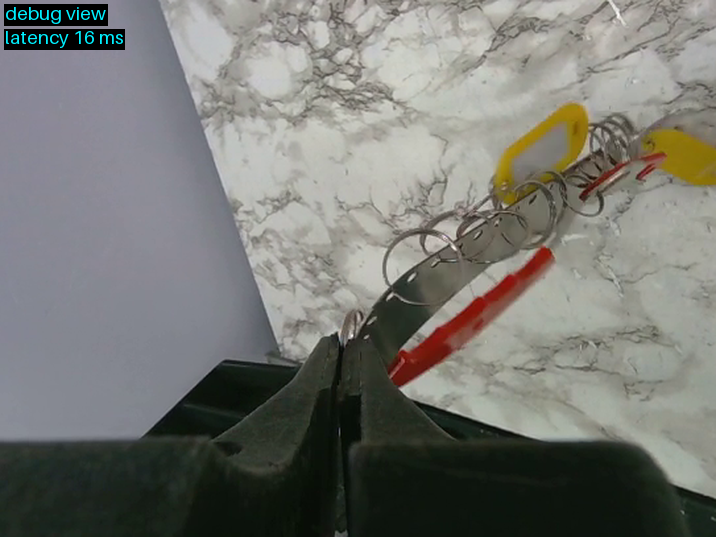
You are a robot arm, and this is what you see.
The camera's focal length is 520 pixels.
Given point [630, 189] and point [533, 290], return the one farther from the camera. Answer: point [533, 290]
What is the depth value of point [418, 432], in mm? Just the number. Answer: 80
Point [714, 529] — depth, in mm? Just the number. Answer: 325
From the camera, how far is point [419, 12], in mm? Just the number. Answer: 355
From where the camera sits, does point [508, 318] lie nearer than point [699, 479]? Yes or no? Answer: No
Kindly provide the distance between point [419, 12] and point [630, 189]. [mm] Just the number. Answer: 184
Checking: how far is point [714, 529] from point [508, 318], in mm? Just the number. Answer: 189
